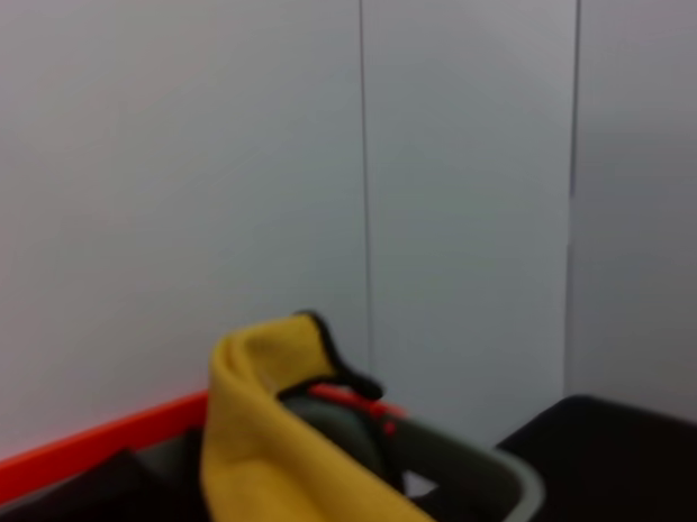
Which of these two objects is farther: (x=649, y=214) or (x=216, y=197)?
(x=649, y=214)

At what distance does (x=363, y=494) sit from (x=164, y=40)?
1.023 ft

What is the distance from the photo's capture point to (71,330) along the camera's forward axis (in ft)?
1.400

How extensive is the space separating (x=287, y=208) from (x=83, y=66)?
184mm

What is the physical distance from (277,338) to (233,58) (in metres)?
0.205

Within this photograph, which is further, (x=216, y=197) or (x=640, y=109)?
(x=640, y=109)

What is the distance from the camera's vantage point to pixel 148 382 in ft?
1.542

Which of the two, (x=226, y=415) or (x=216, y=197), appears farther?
(x=216, y=197)

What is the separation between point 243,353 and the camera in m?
0.415

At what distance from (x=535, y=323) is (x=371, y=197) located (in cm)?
33.5

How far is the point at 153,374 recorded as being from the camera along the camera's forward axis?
1.548ft

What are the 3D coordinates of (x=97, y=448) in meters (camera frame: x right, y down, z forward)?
(-0.160, 0.120, 0.439)

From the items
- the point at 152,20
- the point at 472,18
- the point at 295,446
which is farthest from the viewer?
the point at 472,18

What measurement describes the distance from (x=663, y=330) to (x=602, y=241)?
0.127m

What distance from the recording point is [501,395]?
806mm

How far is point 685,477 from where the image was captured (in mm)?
721

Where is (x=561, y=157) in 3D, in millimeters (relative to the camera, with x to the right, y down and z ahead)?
(254, -124, 826)

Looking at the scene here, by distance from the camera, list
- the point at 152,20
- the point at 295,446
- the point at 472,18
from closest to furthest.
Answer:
the point at 295,446 → the point at 152,20 → the point at 472,18

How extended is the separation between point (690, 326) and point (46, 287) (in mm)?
704

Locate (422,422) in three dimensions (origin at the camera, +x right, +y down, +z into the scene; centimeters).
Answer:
(4.8, 10.6, 44.7)

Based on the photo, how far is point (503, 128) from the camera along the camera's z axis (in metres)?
0.733

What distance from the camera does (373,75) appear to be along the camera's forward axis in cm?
59.1

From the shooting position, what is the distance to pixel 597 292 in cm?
86.6
